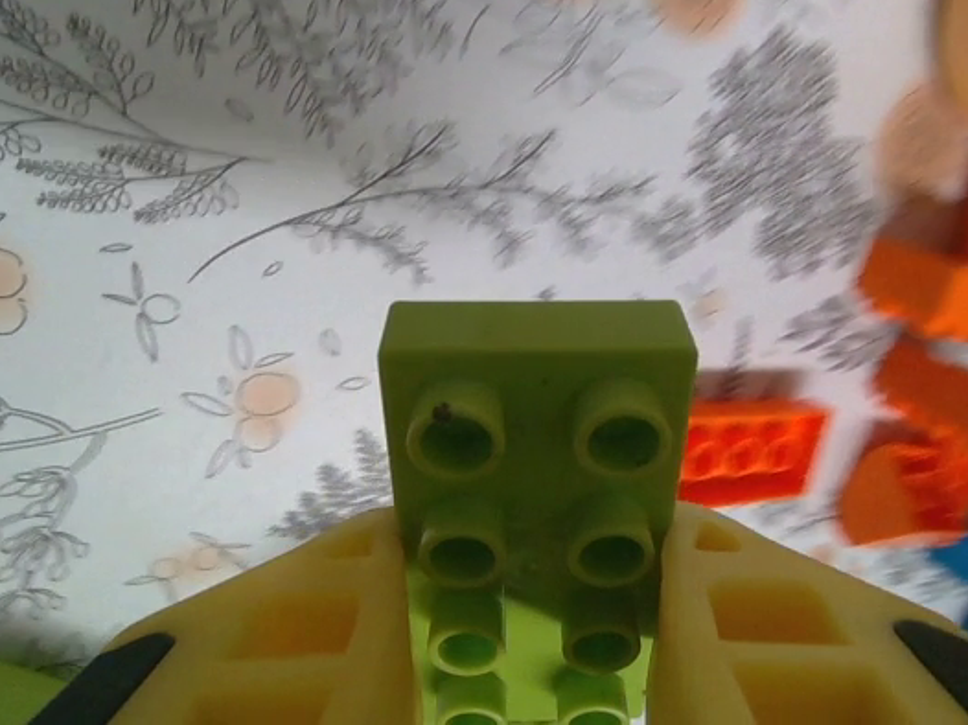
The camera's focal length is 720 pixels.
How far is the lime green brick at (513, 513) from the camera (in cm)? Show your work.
Real size ≈ 3.2 cm
Edges: (395, 514), (671, 512)
Size in pixels = √((671 - 395)² + (514 - 512)²) = 276 px
Distance = focal length · real size / size in pixels = 720 · 3.2 / 276 = 8.3 cm
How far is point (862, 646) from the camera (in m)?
0.060
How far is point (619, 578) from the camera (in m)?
0.082
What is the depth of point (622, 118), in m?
0.181
